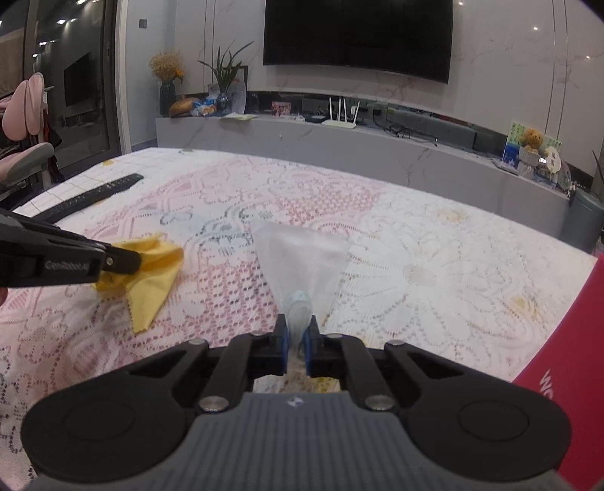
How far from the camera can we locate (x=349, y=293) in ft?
0.687

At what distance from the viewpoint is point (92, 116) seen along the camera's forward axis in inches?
69.82

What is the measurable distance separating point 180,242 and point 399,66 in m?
1.591

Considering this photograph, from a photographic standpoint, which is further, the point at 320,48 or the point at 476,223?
the point at 320,48

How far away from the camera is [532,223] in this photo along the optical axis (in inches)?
45.88

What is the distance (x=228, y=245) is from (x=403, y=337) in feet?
0.556

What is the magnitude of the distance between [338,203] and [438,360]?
0.287 metres

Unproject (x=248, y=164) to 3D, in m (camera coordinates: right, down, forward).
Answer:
(-0.084, -0.156, 0.464)

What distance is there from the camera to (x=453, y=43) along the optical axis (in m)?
1.078

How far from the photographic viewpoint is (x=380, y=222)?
0.308m

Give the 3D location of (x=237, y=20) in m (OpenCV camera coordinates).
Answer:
(-0.440, -1.729, 1.511)

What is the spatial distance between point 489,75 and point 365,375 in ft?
5.951

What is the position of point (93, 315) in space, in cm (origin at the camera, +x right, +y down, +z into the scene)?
(-15.3, 4.5, 17.0)

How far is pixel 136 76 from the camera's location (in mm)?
1800

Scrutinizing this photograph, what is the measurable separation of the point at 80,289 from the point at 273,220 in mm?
204

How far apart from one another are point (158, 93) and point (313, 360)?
110.22 inches

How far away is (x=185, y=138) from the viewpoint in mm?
1973

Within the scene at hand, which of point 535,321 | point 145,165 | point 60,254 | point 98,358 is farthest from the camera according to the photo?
point 145,165

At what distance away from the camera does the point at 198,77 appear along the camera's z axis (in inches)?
75.45

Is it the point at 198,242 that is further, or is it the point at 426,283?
the point at 198,242

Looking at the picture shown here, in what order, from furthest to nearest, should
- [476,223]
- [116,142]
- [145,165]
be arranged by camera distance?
[116,142] > [145,165] > [476,223]

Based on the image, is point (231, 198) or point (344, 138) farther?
point (344, 138)

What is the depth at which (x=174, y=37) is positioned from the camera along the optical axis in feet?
5.804
